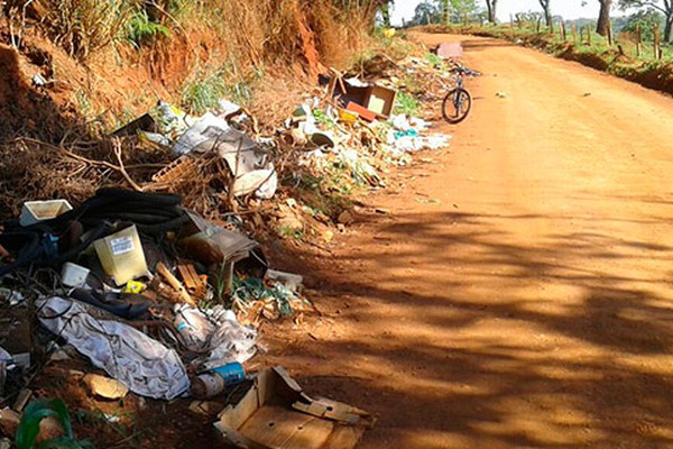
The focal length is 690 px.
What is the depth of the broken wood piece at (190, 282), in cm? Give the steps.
Edge pixels: (183, 262), (202, 297)
Physical span ≈ 28.3 cm
Span in the image = √((202 - 183)² + (297 - 262)²) = 40 px
Depth = focal length · physical span / span in the image = 690 · 28.3 / 40 = 488.2 cm
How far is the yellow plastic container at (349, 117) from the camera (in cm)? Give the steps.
Edge pixels: (337, 111), (358, 118)
Physical span ≈ 34.4 cm
Span in the image = √((358 - 337)² + (118 - 111)²) = 22 px
Depth = focal length · physical span / span in the image = 690 · 34.4 / 22 = 1078.9 cm
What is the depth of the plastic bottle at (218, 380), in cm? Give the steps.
Edge pixels: (191, 391), (245, 369)
Physical span ≈ 32.1 cm
Span in the image = √((245 - 191)² + (391 - 369)²) = 58 px
Depth = focal length · physical span / span in the image = 690 · 32.1 / 58 = 381.9 cm
